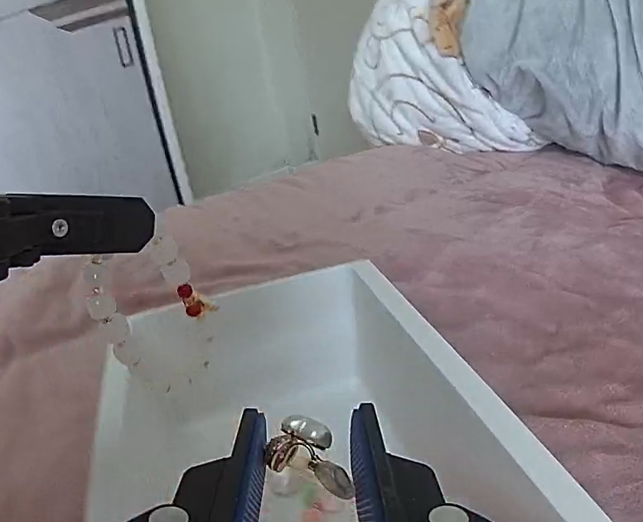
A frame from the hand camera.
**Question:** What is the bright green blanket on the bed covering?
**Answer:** The blanket is pink, not green.

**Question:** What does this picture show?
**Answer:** Black gripper jaws are around a piece of jewellery over a white box on a pink-covered bed, while another black arm dangles a string of pale beads.

**Question:** Next: the spot at pixel (387, 37) or the spot at pixel (382, 356), which is closer to the camera? Reply in plain English.
**Answer:** Between the spot at pixel (387, 37) and the spot at pixel (382, 356), the one more in the foreground is the spot at pixel (382, 356).

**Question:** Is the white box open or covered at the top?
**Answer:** The white box is open at the top.

**Question:** How far into the scene is the tray at (477, 388), counting from the camera, in centimeters? Reply in plain English.
**Answer:** Seen from the camera, the tray at (477, 388) lies at a depth of 21.7 centimeters.

**Question:** Which is at less depth: the spot at pixel (348, 19) or the spot at pixel (74, 325)? Reply in plain English.
**Answer:** Of the spot at pixel (348, 19) and the spot at pixel (74, 325), the one in front from the camera's view is the spot at pixel (74, 325).

